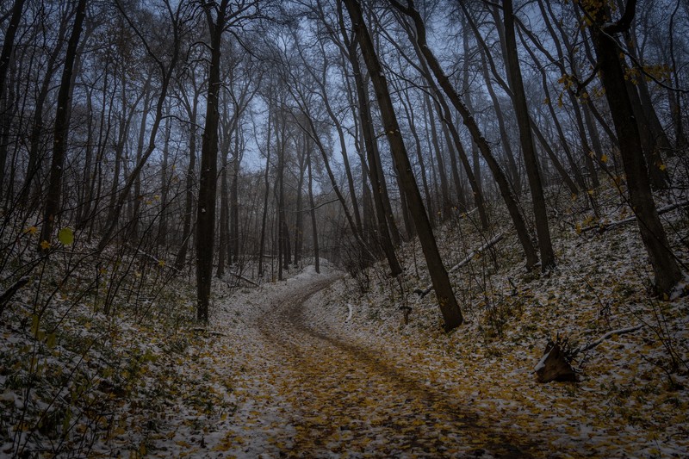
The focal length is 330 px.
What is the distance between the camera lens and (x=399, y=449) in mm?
2762

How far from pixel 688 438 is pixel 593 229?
6.33m

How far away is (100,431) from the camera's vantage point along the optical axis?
275cm

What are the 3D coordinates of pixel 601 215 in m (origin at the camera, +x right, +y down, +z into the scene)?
(6.60, -0.35, 8.42)

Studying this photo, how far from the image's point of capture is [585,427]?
2.93 metres

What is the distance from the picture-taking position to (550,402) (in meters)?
3.56

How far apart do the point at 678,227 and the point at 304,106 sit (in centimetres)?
1441

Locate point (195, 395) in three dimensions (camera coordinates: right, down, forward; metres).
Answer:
(-1.79, 2.00, 3.95)

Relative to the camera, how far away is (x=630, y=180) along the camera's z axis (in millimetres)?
4426

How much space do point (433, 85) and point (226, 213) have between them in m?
13.9

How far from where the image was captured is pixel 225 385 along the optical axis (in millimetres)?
4637

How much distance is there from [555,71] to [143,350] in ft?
53.2

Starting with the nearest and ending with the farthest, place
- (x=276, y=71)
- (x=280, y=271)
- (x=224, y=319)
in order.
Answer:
(x=224, y=319) → (x=276, y=71) → (x=280, y=271)

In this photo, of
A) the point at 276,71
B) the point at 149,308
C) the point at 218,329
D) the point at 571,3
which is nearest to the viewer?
the point at 149,308

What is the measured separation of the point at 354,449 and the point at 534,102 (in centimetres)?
3066

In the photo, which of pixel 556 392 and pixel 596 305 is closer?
pixel 556 392

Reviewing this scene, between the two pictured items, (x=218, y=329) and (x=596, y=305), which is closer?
(x=596, y=305)

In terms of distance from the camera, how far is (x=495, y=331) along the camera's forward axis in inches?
230

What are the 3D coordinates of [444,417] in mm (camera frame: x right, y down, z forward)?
(1025, 1917, 3350)

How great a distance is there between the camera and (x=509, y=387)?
4.12 m

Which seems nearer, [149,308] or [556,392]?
[556,392]

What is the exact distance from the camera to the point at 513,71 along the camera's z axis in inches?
300

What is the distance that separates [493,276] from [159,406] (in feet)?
25.2
